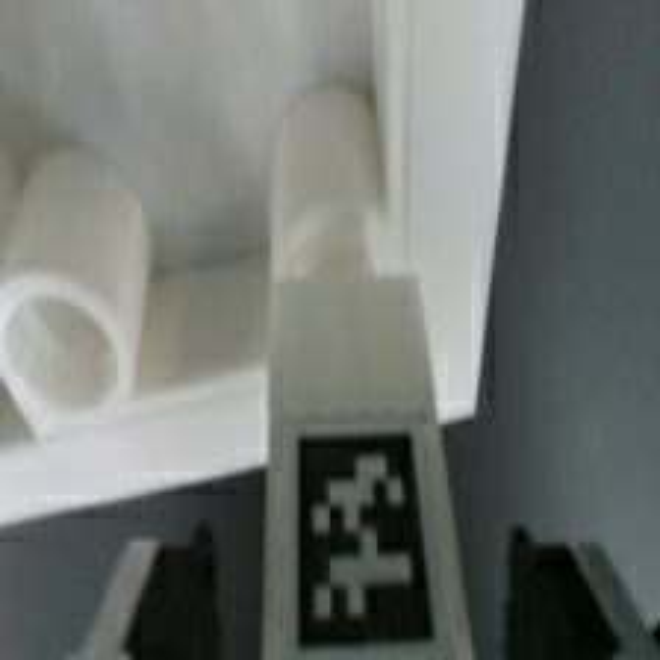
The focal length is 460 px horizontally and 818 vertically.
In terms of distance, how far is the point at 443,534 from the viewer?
0.068m

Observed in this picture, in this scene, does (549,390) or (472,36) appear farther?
(549,390)

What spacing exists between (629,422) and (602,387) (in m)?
0.026

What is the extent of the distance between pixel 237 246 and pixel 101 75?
0.142 ft

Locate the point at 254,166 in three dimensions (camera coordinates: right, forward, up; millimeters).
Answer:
(-22, 128, 24)

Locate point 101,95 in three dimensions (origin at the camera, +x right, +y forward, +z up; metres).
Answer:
(-0.057, 0.115, 0.032)

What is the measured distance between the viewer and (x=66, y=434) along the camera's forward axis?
0.423 ft

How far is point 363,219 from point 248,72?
0.037m

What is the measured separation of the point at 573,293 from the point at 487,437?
5.2cm

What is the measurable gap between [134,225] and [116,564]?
0.134 metres

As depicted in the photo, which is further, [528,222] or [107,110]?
[528,222]

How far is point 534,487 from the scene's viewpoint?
22.3 cm

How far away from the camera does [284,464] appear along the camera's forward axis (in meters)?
0.072

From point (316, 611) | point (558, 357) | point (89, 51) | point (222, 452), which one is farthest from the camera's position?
point (558, 357)

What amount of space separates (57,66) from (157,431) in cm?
5.8

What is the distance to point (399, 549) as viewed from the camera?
0.066m

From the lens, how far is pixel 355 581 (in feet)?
0.210

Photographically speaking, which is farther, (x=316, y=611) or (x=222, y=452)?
(x=222, y=452)

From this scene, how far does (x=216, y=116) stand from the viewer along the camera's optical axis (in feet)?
0.393

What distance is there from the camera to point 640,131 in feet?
0.451

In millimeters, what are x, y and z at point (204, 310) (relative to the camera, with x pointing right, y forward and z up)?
(-38, 136, 2)

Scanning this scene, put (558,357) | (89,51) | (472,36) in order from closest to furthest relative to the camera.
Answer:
(472,36), (89,51), (558,357)

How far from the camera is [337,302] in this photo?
9.4 cm
